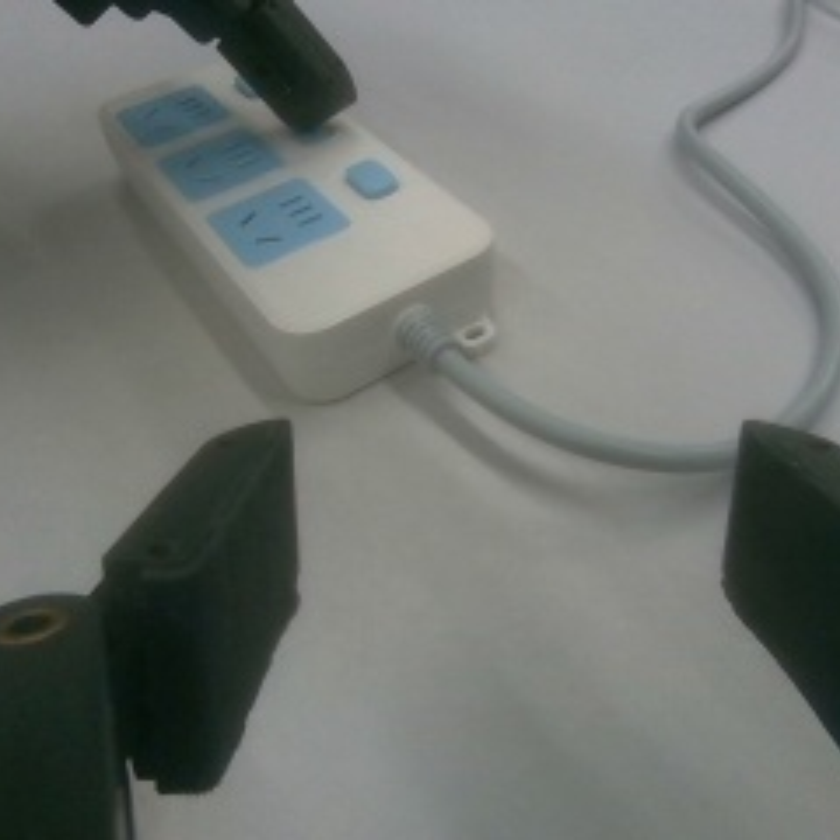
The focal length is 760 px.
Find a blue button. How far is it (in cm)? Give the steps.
Position in the image: (155, 120)
Edges: (126, 131), (216, 101)
Span in pixels = √((216 − 126)² + (131 − 101)²) = 95 px
Actual span ≈ 3.3 cm
Distance from the camera = focal length × actual span / span in pixels = 760 × 3.3 / 95 = 26.4 cm
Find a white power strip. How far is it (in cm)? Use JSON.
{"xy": [327, 236], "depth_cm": 21.5}
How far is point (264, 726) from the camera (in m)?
0.159
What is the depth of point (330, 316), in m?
0.195
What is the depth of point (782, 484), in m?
0.087
